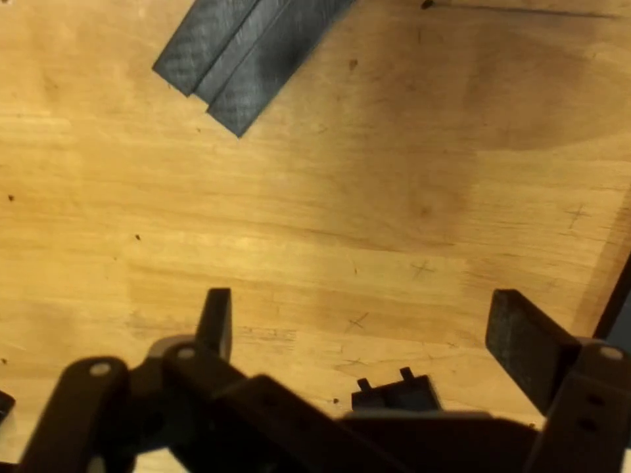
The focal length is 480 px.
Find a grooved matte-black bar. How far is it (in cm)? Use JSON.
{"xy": [290, 38], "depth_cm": 25.5}
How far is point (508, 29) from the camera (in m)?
0.256
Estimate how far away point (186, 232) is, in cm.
34.0
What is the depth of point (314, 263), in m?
0.341
